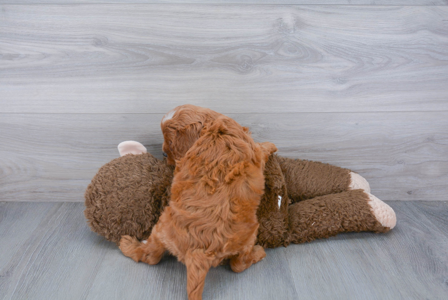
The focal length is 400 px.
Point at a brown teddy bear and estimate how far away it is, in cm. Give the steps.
Pixel: (278, 210)
Opposite edges: (86, 191), (392, 210)
Size in the image = √((392 − 86)² + (210 − 191)²) = 307 px
Real size ≈ 56.0 cm
Distance = focal length × real size ÷ size in the image = 400 × 56.0 ÷ 307 = 73.0 cm
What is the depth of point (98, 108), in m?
0.80
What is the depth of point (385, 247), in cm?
72.8
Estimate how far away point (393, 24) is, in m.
0.77
